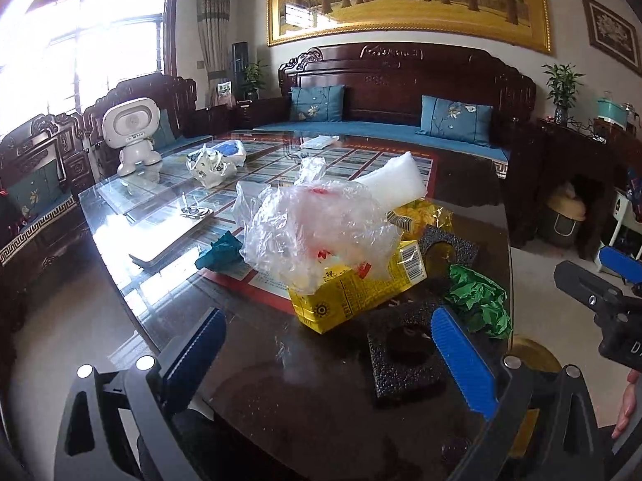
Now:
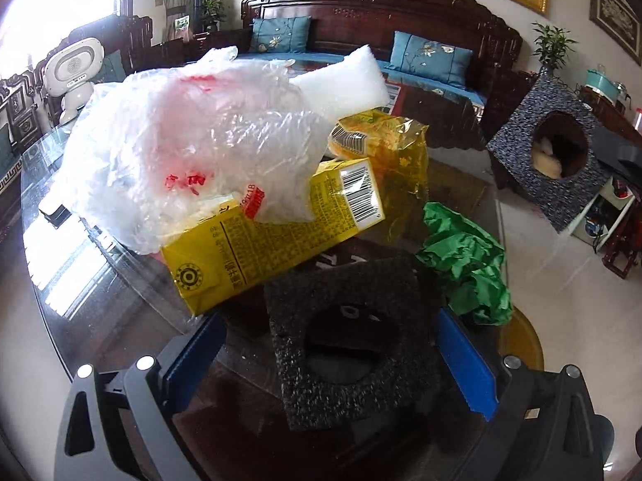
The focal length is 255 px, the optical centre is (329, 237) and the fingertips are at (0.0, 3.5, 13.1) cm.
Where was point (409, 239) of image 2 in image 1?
[441, 287]
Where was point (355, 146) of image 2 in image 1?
[405, 227]
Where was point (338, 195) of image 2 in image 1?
[399, 264]
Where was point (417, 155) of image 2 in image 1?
[446, 232]
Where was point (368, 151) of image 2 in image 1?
[413, 230]
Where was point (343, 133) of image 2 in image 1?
[395, 217]
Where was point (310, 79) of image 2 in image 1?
[375, 182]
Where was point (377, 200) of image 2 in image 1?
[422, 266]
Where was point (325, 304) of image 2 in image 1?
[398, 325]
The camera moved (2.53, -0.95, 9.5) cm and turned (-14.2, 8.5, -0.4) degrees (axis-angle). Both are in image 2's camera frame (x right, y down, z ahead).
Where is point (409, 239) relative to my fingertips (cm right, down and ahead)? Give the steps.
In image 1: (441, 287)
Lens distortion: too large to triangulate
Estimated depth: about 18.8 cm
Right of the camera: about 6.1 cm
Down from the camera: about 0.1 cm
From the fingertips = (right, down, depth) - fingertips = (6.1, 0.1, 18.8) - (0.0, 3.5, 13.1) = (6.1, -3.4, 5.7) cm
Is that point where the fingertips would close? no
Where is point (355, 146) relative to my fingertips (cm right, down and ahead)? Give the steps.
In image 1: (405, 227)
Lens distortion: too large to triangulate
Estimated depth: about 21.1 cm
Right of the camera: about 2.3 cm
Down from the camera: about -7.9 cm
From the fingertips = (right, down, depth) - fingertips = (2.3, -7.9, 21.1) - (0.0, 3.5, 13.1) = (2.3, -11.4, 8.0) cm
Is that point where the fingertips would close? no
